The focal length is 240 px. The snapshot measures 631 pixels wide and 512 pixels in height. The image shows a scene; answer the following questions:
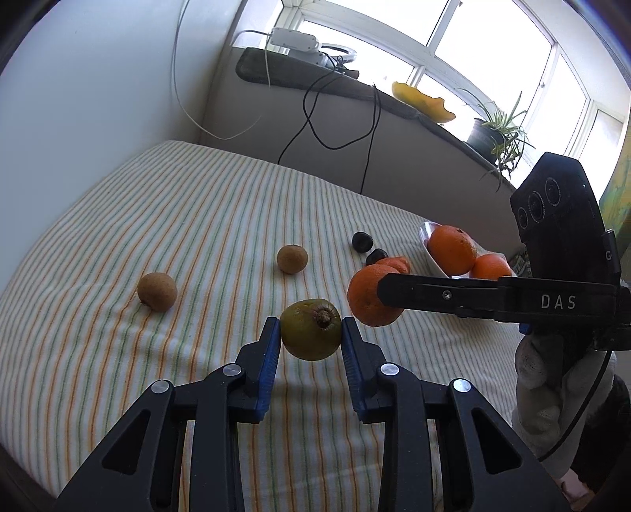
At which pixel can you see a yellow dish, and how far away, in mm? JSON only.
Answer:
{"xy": [424, 102], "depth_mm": 446}

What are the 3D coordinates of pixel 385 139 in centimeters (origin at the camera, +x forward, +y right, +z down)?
(50.4, 17.8, -29.0)

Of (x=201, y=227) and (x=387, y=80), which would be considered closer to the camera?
(x=201, y=227)

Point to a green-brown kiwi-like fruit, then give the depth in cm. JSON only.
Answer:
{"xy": [310, 330], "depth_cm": 11.2}

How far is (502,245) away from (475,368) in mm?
797

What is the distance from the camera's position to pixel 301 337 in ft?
0.37

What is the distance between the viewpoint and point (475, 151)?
50.9cm

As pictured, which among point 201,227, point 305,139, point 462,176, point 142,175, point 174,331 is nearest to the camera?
point 174,331

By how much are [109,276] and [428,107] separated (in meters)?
0.66

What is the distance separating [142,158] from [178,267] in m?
0.22

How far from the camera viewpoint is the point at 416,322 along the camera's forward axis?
0.21 metres

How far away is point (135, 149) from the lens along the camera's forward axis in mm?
248

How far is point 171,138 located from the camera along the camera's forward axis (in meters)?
0.35

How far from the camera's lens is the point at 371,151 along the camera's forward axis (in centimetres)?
52.6

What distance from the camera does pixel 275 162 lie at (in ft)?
1.76

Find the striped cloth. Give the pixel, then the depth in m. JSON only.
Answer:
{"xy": [197, 221], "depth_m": 0.211}

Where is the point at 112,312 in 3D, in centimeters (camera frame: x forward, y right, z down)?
(11.6, -12.9, 3.3)

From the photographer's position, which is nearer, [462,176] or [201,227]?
[201,227]

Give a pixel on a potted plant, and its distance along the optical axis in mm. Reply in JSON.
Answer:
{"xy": [497, 130], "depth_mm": 442}

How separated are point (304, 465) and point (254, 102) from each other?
1.924 ft

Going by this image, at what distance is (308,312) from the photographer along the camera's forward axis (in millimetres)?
116
